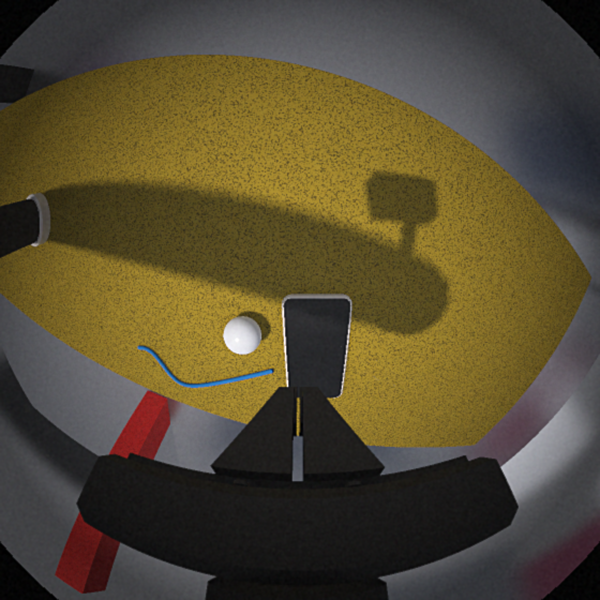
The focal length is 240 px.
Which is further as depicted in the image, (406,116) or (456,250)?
(456,250)

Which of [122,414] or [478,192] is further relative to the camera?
[122,414]

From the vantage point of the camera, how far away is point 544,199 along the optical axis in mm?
807

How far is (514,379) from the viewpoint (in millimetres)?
326

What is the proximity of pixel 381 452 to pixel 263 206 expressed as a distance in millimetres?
2249

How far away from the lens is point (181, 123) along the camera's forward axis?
18.2 centimetres

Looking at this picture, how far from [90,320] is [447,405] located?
63.6 cm

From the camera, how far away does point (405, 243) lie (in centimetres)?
23.3

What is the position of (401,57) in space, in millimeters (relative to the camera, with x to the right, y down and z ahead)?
(459, -1099, 610)

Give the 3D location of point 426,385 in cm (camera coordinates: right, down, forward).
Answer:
(19.7, 13.2, 32.0)

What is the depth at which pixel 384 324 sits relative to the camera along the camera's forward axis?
0.275m

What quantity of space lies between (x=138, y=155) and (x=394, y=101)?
0.282 meters

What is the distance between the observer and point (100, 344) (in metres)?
0.313

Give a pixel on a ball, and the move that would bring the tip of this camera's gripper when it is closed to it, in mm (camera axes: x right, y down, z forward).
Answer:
(242, 334), offset (-58, -10, 130)

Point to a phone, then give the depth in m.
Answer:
(316, 341), 0.277 m

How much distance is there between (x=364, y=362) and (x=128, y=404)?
7.491ft

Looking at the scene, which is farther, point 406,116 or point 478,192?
point 478,192

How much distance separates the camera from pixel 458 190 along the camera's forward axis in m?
0.203

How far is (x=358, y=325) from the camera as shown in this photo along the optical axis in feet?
0.906
